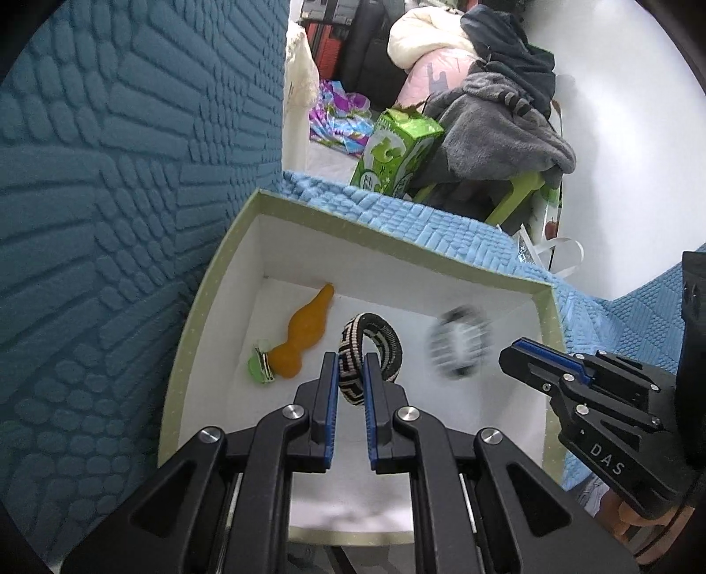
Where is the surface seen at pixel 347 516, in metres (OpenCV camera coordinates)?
(-0.002, 0.182, 0.164)

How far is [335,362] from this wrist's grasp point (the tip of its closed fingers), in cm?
2.0

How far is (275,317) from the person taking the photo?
0.743 feet

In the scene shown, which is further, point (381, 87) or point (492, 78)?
point (381, 87)

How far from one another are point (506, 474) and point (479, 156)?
0.66 meters

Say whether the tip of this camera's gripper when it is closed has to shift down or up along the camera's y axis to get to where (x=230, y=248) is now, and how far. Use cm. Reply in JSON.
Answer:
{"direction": "up", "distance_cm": 5.8}

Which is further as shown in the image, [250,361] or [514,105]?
[514,105]

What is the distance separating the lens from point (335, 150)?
960 mm

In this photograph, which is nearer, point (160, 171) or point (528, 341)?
point (160, 171)

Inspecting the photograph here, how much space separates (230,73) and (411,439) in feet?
0.63

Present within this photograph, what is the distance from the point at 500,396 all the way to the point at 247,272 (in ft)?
0.79

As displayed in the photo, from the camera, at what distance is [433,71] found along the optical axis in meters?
0.65

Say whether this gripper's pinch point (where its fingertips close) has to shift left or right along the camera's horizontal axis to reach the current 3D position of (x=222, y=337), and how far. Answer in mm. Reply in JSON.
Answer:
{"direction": "left", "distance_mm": 78}

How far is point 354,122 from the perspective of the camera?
0.97 m

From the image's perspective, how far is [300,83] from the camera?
43.1 cm

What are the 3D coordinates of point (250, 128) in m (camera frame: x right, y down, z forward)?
(-0.072, -0.119, 0.163)

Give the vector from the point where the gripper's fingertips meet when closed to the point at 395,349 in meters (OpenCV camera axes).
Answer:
(0.026, -0.002, 0.018)

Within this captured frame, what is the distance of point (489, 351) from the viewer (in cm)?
24.5

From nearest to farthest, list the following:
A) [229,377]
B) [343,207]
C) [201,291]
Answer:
[201,291] < [229,377] < [343,207]

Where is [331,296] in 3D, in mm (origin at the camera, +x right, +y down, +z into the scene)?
(-15, 4, 231)

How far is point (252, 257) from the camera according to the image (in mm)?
182

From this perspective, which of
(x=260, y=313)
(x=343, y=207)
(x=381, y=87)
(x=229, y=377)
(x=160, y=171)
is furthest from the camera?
(x=381, y=87)

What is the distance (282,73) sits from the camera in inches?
6.95

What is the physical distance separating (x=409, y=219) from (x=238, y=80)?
25.1 centimetres

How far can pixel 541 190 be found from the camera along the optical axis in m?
0.65

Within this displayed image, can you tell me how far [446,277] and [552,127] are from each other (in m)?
0.76

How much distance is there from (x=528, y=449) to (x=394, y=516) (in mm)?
124
